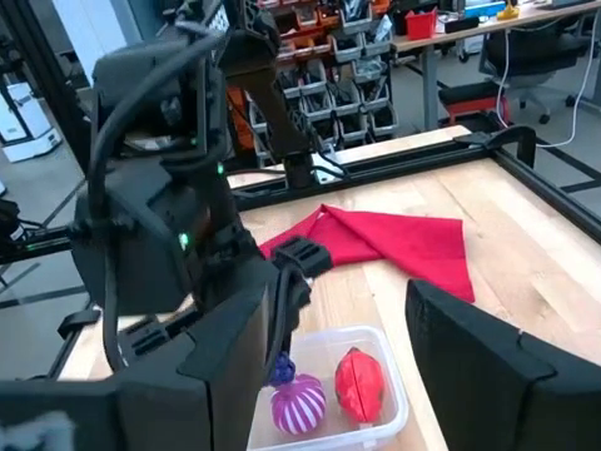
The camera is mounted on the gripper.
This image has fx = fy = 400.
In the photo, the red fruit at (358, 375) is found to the right of the gripper.
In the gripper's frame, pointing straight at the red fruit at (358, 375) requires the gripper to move down.
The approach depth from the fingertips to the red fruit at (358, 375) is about 8.2 in.
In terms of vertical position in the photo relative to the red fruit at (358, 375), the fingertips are further up.
